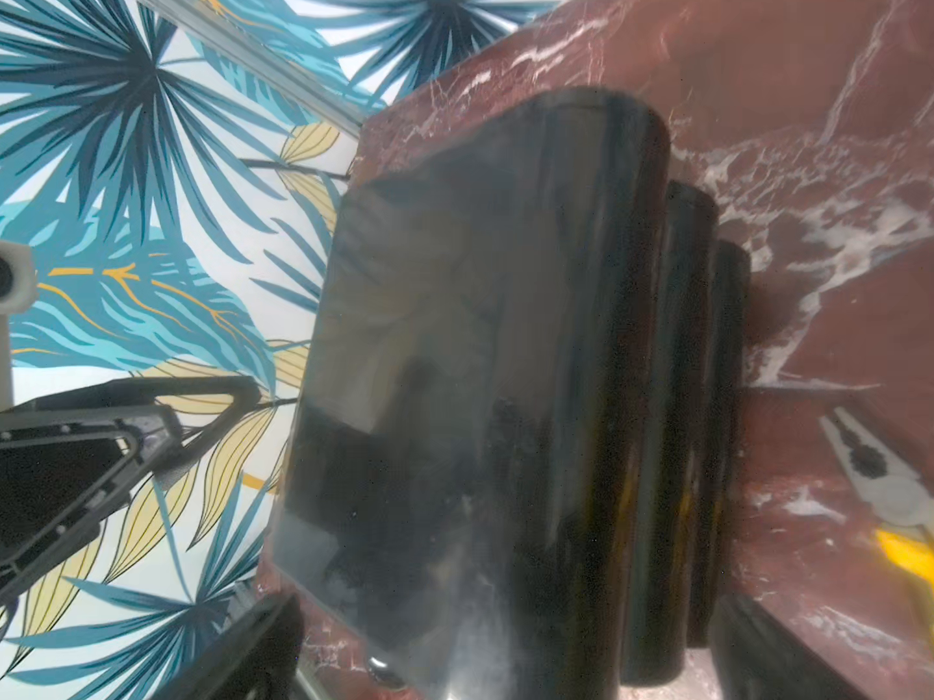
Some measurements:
How far away is the pliers at (931, 528) from the hand's fingertips? Answer in m. Number only.
Answer:
0.21
